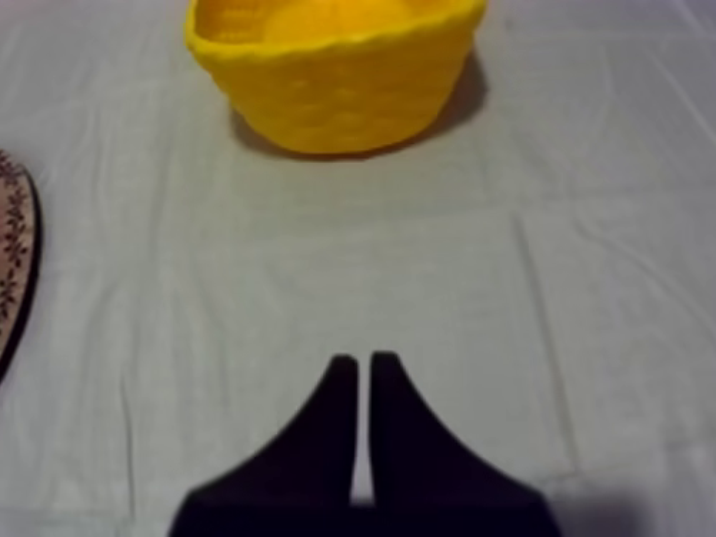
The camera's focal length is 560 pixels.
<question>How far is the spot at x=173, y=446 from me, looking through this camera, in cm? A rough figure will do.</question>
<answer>The spot at x=173, y=446 has a depth from the camera of 29 centimetres.</answer>
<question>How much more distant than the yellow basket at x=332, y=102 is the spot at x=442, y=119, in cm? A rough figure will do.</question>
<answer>The depth of the spot at x=442, y=119 exceeds that of the yellow basket at x=332, y=102 by 7 centimetres.</answer>
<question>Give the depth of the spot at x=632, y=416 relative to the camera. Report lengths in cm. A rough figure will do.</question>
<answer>Seen from the camera, the spot at x=632, y=416 lies at a depth of 27 centimetres.</answer>
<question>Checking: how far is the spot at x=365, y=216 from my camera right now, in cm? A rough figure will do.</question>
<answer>The spot at x=365, y=216 sits 35 centimetres from the camera.</answer>
